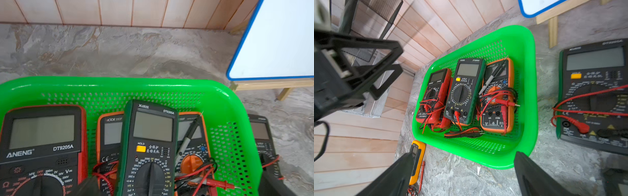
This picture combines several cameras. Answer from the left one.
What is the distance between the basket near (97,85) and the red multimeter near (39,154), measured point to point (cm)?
9.7
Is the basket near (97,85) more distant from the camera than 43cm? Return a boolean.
false
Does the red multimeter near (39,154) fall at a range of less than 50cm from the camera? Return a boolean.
true
